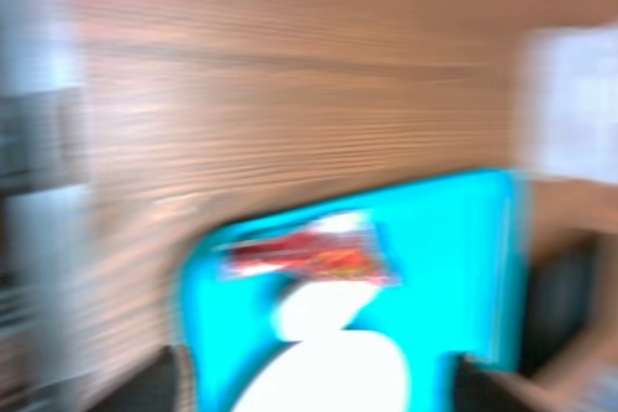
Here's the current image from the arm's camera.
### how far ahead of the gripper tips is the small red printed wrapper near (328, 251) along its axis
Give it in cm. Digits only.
19.0

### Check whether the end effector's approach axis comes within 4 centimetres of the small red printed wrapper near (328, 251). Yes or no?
no

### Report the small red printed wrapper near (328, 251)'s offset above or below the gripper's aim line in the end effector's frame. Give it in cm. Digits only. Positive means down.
7.9

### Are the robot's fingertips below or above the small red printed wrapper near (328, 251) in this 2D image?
below

